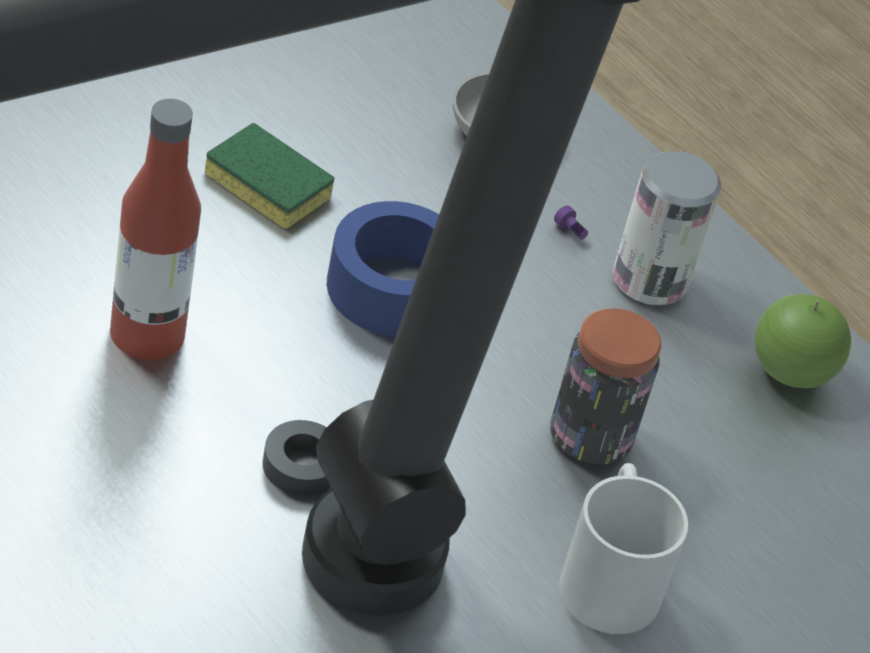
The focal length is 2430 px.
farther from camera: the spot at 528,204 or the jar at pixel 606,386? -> Between the spot at 528,204 and the jar at pixel 606,386, the one lying at greater depth is the jar at pixel 606,386.
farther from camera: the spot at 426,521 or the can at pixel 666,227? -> Between the spot at 426,521 and the can at pixel 666,227, the one lying at greater depth is the can at pixel 666,227.
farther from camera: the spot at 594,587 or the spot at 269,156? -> Between the spot at 594,587 and the spot at 269,156, the one lying at greater depth is the spot at 269,156.
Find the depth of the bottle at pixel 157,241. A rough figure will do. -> Along the camera's viewing axis, the bottle at pixel 157,241 is 6 feet out.
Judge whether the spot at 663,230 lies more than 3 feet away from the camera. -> yep
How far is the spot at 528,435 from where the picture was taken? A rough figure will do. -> Seen from the camera, the spot at 528,435 lies at a depth of 6 feet.
